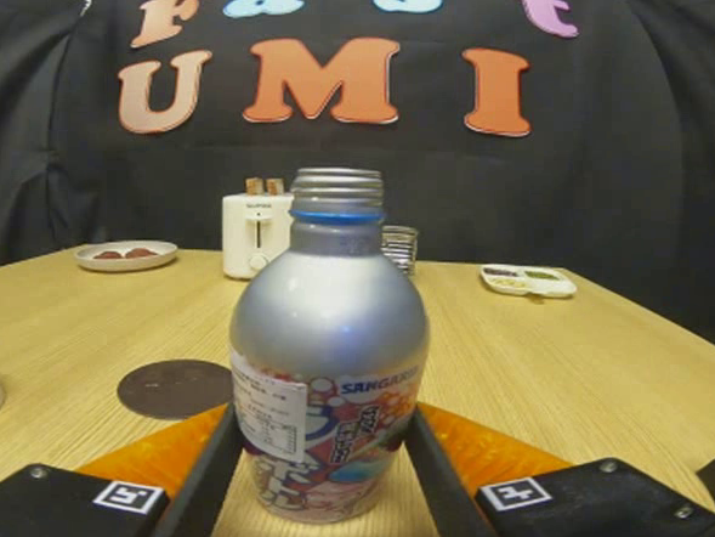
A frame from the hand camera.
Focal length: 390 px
The silver metal bottle at pixel 329,329 is roughly 0.06 m across.
In camera coordinates, the white toaster at pixel 257,232 has a depth of 0.69 m.
Looking through the camera, the silver metal bottle at pixel 329,329 is about 0.11 m away.
